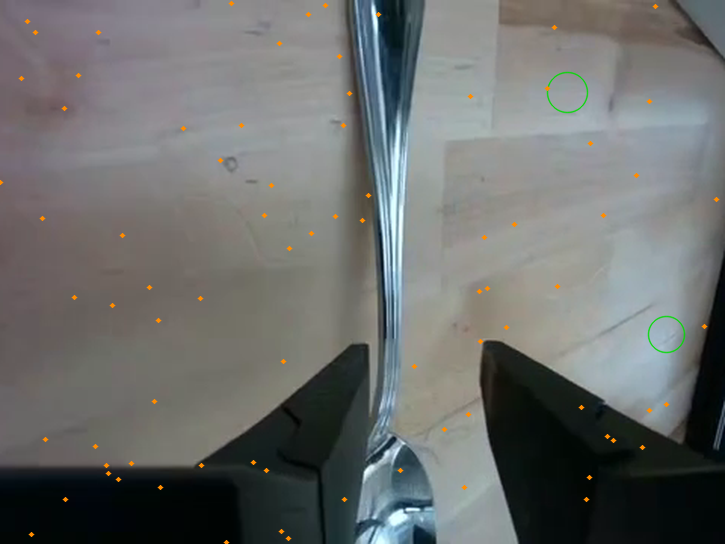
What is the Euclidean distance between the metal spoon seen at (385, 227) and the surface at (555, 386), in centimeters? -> 5.4
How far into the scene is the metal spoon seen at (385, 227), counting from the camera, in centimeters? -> 11.7
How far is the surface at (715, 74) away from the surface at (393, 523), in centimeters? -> 27.1
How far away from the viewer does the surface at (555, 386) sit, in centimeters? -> 8.0
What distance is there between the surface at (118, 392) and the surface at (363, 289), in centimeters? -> 5.8
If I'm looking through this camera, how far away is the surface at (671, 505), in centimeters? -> 4.5
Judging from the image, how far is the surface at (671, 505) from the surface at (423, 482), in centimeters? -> 11.8
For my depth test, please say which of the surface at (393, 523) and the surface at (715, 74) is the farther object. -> surface at (715, 74)
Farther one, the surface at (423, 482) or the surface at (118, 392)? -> surface at (423, 482)
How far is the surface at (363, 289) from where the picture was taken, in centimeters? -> 12.3
